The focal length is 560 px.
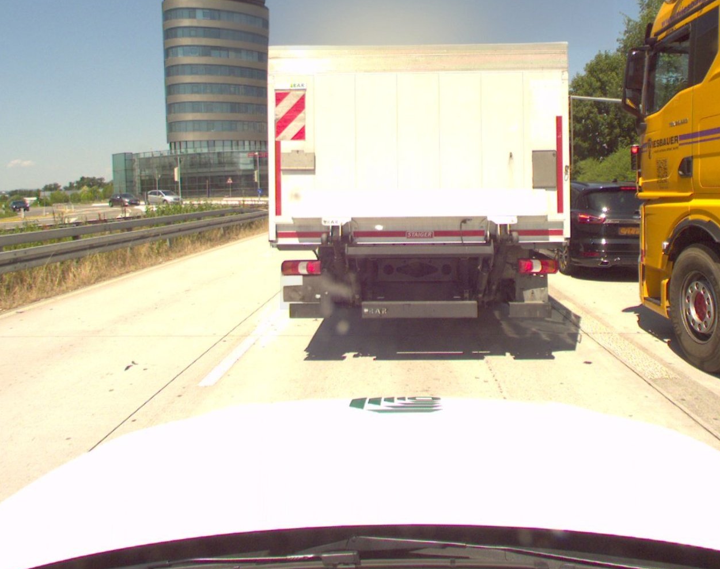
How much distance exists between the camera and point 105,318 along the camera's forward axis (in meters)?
7.05

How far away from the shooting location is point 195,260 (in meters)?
12.6

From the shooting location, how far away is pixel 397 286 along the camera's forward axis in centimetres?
541

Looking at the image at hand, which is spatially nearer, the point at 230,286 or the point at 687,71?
the point at 687,71

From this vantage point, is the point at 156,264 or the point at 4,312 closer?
the point at 4,312

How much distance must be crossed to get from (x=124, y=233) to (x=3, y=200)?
4366cm

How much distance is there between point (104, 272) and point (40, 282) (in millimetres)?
1614

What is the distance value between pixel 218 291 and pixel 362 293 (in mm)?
4092

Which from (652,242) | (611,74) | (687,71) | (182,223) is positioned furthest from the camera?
(611,74)

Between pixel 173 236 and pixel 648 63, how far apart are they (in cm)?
1148

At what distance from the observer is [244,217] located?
19.5m

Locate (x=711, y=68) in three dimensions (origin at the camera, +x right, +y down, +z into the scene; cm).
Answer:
(285, -172, 418)

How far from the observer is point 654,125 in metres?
5.20

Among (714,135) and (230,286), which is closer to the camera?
(714,135)

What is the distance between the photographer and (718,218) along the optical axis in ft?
13.9

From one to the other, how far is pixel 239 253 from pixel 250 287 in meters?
4.79

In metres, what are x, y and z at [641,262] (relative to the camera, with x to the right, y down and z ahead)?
(2.91, -0.24, 5.67)

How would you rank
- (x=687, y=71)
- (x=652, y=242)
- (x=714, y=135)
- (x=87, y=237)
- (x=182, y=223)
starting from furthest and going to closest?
1. (x=182, y=223)
2. (x=87, y=237)
3. (x=652, y=242)
4. (x=687, y=71)
5. (x=714, y=135)

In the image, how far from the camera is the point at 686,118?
4599 mm

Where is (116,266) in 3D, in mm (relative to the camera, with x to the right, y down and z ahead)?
(-4763, -425, 11293)

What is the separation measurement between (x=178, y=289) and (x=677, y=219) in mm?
6970

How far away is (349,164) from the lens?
4.86 m

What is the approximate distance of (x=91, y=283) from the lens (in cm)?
971
